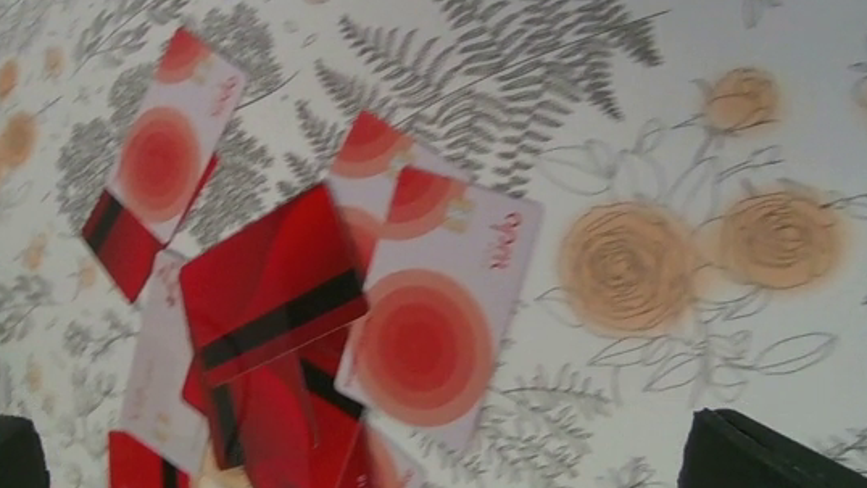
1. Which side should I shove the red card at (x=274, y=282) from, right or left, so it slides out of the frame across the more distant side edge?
Left.
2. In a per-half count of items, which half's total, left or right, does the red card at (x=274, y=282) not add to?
Right.
